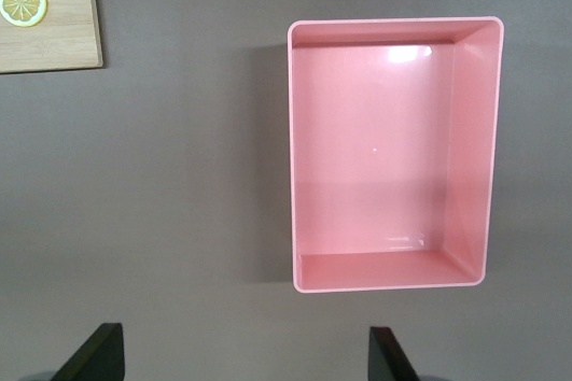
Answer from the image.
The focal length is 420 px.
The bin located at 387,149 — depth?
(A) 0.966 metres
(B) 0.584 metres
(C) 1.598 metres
B
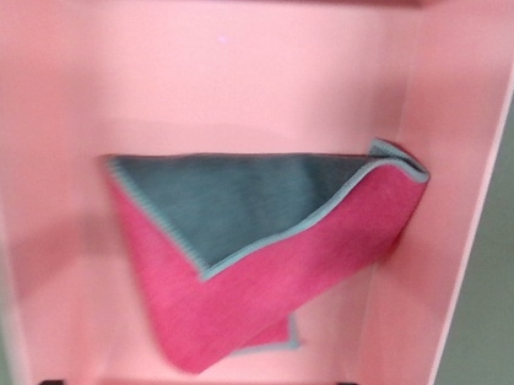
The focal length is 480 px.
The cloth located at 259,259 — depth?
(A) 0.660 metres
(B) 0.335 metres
B
